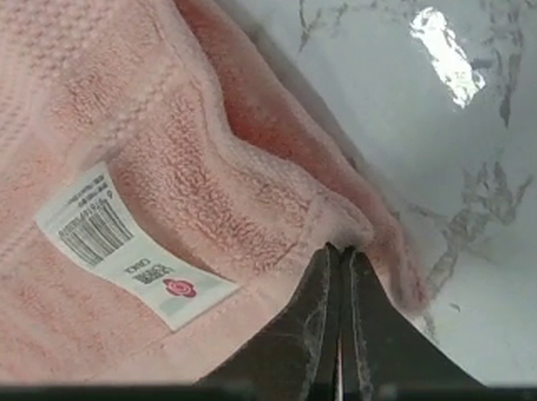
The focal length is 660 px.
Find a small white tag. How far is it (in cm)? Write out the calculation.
Pixel: (87, 221)
Opposite edges: (64, 191), (198, 314)
Size in pixels = sqrt((198 - 64)**2 + (314 - 191)**2) = 182 px
Real size ~ 5.1 cm
Depth = focal length * real size / size in pixels = 660 * 5.1 / 182 = 18.5 cm
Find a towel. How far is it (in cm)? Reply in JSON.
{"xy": [15, 39], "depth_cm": 16.8}
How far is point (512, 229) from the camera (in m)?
0.139
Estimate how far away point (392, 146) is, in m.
0.144
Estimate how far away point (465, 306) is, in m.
0.153
